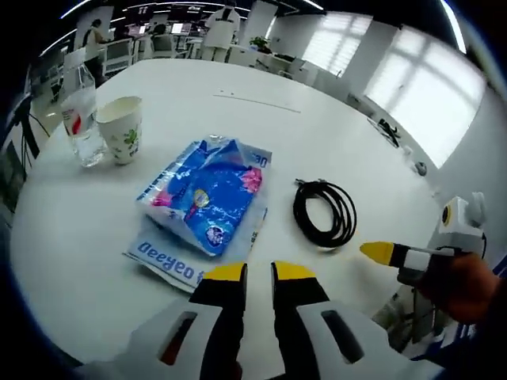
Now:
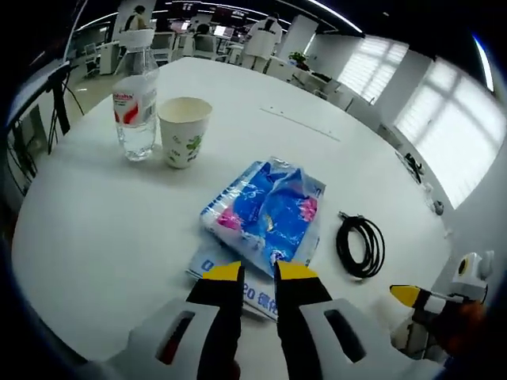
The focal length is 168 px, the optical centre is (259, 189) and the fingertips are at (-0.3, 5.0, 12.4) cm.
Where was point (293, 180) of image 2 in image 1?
[229, 152]
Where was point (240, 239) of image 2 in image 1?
[171, 218]
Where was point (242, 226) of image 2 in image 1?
[175, 206]
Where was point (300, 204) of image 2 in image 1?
[242, 176]
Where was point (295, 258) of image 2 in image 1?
[239, 233]
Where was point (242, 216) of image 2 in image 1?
[175, 196]
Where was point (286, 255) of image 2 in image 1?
[226, 230]
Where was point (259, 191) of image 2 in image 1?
[192, 169]
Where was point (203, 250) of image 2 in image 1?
[141, 233]
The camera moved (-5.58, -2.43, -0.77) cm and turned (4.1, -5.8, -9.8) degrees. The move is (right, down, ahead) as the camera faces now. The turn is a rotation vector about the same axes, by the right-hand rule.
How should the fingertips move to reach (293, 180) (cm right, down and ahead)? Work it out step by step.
Match in image 1: (229, 152)
Lens distortion: small
With the camera's turn undone = (229, 152) rotated by (-4.1, 5.8, 9.8) degrees = (252, 162)
Parallax in x = 252 − 293 = -41 px
Pixels from centre = 252 − 259 = -7 px
Depth = (focal length × move right − pixels from centre × move ahead) ÷ parallax = (168 × (-5.58) − (-7) × (-0.77)) ÷ (-41) = (-937.44 − 5.39) ÷ (-41) = -942.83 ÷ (-41) = 23.0 cm
Right of the camera = (x − centre x) × depth ÷ focal length = (293 − 259) × 23.0 ÷ 168 = 4.7 cm
Down from the camera = (y − centre y) × depth ÷ focal length = (180 − 189) × 23.0 ÷ 168 = -1.2 cm
Offset = (right, down, depth) − fingertips = (4.7, -1.2, 23.0) − (-0.3, 5.0, 12.4) = (5.0, -6.2, 10.6) cm
Would the fingertips close on that exact spot? no
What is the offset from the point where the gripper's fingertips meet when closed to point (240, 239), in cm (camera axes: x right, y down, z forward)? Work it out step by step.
Match in image 1: (171, 218)
Lens distortion: too large to triangulate
Estimated depth ≈ 14.7 cm
Right of the camera ≈ -1.7 cm
Down from the camera ≈ 4.6 cm
Offset = (right, down, depth) − fingertips = (-1.7, 4.6, 14.7) − (-0.3, 5.0, 12.4) = (-1.4, -0.4, 2.3) cm
Would the fingertips close on that exact spot? no
